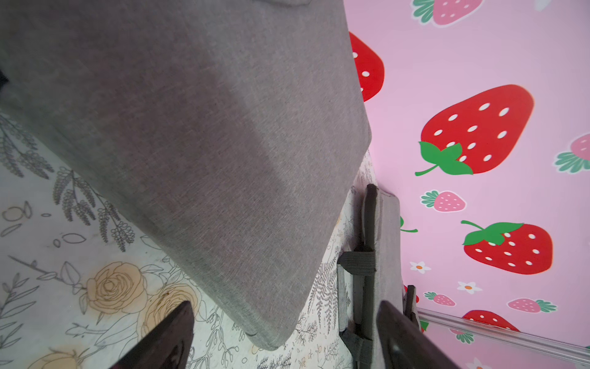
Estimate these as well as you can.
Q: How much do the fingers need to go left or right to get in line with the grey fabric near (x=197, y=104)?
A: Left: 54 millimeters
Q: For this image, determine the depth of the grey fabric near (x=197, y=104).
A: ~124 millimeters
